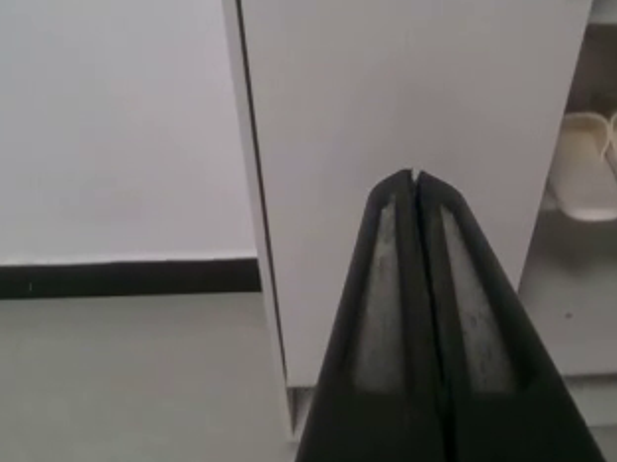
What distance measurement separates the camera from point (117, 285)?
3.639 ft

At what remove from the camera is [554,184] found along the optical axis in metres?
0.71

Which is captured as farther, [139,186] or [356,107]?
[139,186]

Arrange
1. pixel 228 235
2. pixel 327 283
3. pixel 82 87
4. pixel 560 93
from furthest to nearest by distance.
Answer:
pixel 228 235, pixel 82 87, pixel 327 283, pixel 560 93

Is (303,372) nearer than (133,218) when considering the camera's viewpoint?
Yes

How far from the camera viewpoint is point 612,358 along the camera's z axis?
83.5 cm

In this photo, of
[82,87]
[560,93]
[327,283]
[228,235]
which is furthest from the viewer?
[228,235]

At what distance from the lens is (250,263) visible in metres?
1.07

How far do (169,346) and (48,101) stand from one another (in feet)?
1.36

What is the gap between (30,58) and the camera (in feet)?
2.75

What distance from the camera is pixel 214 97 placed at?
87.5cm

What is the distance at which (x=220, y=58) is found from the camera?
0.83 metres

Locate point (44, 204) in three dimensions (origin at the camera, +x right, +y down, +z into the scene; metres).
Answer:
(-0.393, -0.041, 1.008)

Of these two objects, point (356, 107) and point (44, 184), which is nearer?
point (356, 107)

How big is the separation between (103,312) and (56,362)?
0.350 ft

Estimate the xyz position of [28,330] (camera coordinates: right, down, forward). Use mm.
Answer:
(-451, 161, 1097)

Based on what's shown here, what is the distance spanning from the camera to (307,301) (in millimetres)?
697

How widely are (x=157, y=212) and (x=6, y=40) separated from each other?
12.37 inches

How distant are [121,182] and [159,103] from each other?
155 mm

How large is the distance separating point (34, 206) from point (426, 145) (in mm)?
685

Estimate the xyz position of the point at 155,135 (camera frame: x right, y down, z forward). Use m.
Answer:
(-0.210, -0.134, 0.919)

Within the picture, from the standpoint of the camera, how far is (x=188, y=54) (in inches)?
32.77

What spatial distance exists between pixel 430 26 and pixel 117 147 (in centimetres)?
57.8
